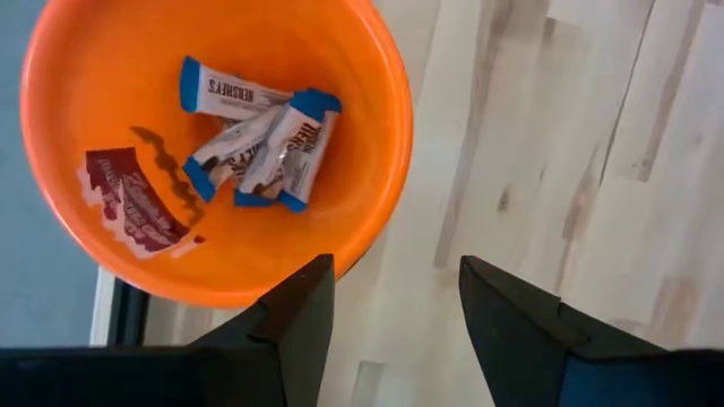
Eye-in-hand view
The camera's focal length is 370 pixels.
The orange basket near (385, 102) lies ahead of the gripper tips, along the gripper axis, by 3.2 inches.
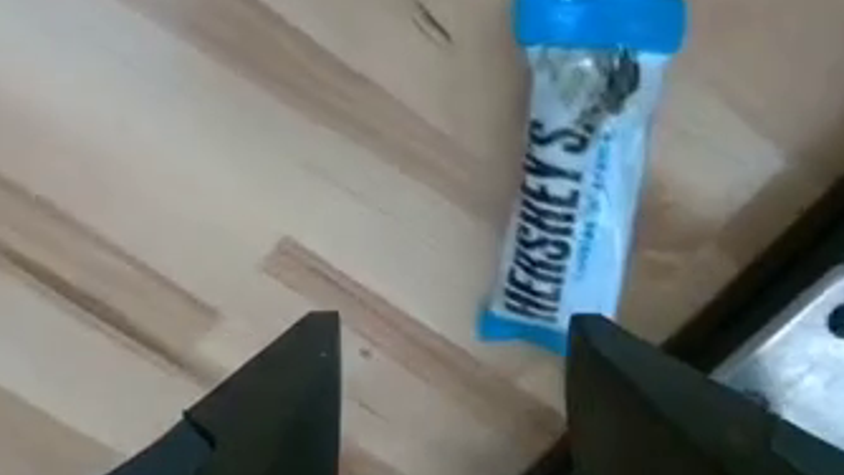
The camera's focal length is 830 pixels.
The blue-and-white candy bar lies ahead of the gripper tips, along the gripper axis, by 2.8 inches.
